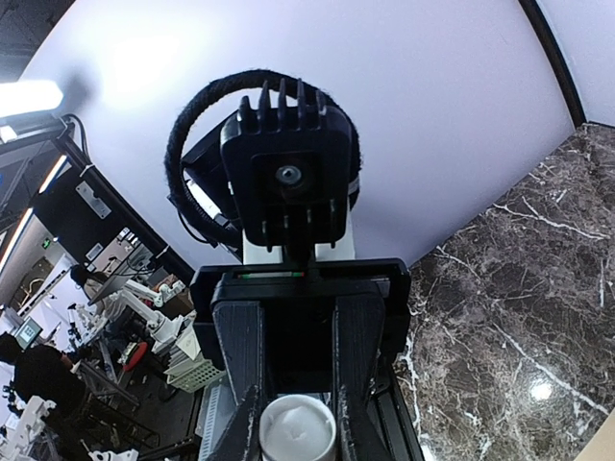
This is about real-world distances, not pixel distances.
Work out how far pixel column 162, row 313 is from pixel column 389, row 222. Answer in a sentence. Pixel column 162, row 313 and pixel column 389, row 222 are 102.8 centimeters apart.
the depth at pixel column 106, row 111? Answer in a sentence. Pixel column 106, row 111 sits 57.2 centimeters from the camera.
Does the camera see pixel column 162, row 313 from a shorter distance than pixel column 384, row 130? nope
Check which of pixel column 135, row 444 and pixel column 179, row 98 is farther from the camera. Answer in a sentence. Of pixel column 135, row 444 and pixel column 179, row 98, the more remote from the camera is pixel column 135, row 444.
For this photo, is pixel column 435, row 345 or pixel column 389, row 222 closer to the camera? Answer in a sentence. The nearer to the camera, of pixel column 435, row 345 and pixel column 389, row 222, is pixel column 435, row 345.
